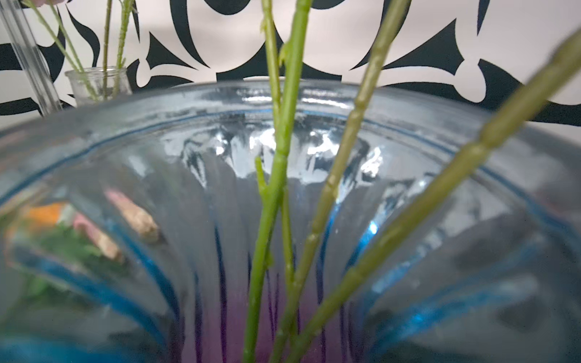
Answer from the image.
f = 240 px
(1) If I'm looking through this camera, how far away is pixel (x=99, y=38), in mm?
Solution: Roughly 475mm from the viewpoint.
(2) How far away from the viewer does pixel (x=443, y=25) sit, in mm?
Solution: 350mm, roughly.
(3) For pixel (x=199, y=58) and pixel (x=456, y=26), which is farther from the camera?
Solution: Probably pixel (x=199, y=58).
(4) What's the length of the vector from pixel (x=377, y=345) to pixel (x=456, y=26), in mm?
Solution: Approximately 412mm.
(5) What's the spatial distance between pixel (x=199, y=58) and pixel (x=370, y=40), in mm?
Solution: roughly 305mm
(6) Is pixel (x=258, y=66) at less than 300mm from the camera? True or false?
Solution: false
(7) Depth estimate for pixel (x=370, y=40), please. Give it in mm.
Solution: It's about 374mm away.
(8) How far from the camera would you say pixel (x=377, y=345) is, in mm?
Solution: Roughly 78mm.
